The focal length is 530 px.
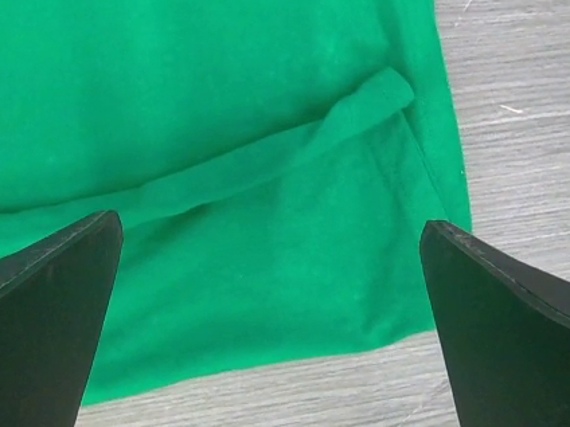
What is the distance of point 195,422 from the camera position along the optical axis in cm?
27.4

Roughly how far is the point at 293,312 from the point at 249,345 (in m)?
0.028

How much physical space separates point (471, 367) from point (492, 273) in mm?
25

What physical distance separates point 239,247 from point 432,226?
0.138 m

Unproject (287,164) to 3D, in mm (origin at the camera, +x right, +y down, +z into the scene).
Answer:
(1, -25, 264)

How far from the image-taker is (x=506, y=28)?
0.273 m

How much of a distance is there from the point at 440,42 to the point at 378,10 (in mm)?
37

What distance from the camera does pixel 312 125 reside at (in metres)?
0.263

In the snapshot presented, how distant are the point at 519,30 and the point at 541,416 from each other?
9.57 inches

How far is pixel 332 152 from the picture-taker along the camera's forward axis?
26.7 cm

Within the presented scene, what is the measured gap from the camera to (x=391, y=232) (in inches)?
10.84

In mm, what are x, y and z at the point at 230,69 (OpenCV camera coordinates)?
(-27, -72, 256)

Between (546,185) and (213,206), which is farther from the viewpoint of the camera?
(546,185)

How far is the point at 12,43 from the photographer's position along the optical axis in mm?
241

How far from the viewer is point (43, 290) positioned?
0.104 metres

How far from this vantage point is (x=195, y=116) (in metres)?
0.256

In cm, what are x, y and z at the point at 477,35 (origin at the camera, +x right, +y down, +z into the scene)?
(10.2, -9.4, 27.2)

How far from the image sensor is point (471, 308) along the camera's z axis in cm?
11.6

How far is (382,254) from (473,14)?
0.136 metres
